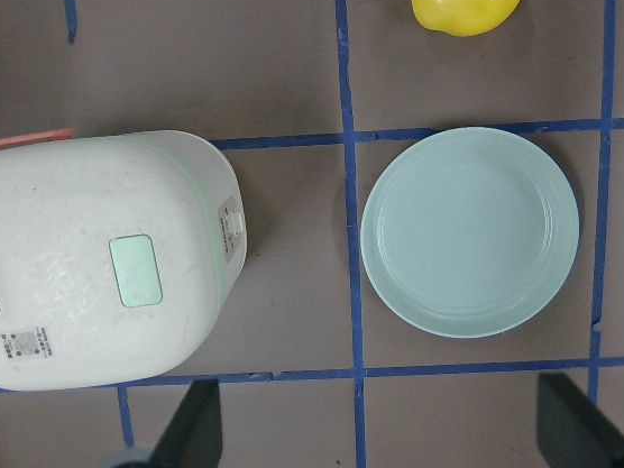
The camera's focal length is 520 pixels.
### how far forward along the gripper's pointing direction is the green button relative to the finger tips
16.0 cm

### Which way is the green button from the fingertips, left or right, and how far?
13.9 cm to the left

